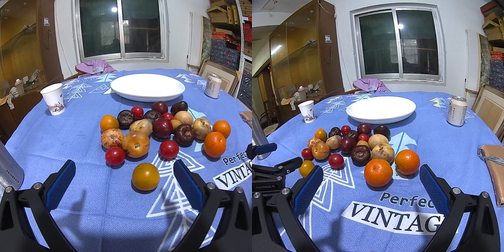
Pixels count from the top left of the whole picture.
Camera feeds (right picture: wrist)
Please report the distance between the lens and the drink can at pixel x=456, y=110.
The depth is 0.315 meters.

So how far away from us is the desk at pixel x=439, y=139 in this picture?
The desk at pixel x=439, y=139 sits about 0.286 meters away.

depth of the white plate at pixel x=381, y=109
0.478 meters or so.

